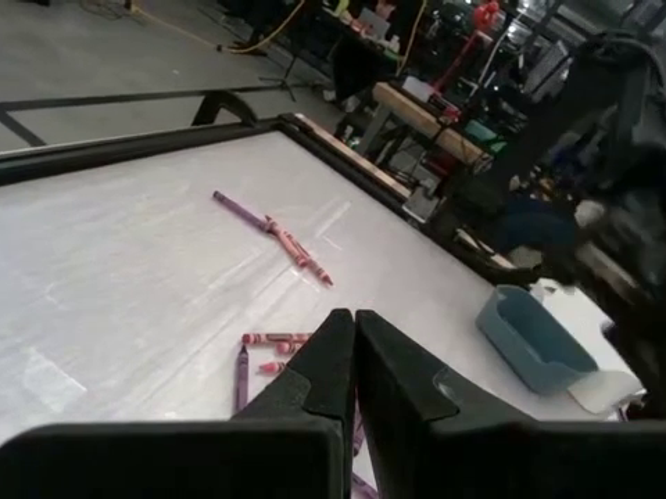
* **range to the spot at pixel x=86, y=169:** 46 centimeters
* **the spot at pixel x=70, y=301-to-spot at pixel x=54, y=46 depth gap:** 195 centimeters
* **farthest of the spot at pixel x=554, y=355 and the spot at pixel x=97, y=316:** the spot at pixel x=554, y=355
